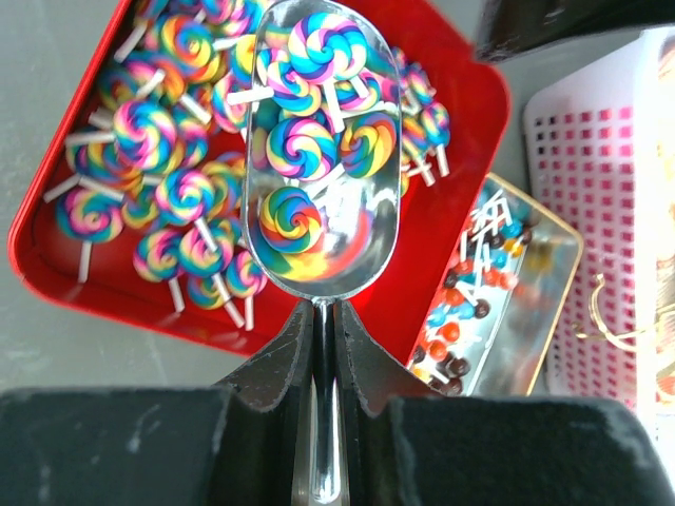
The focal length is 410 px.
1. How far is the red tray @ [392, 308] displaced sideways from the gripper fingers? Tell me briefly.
I'd say 37 mm to the right.
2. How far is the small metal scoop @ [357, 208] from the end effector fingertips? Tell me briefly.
39 mm from the fingertips.
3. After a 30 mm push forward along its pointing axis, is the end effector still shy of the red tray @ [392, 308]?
Yes.
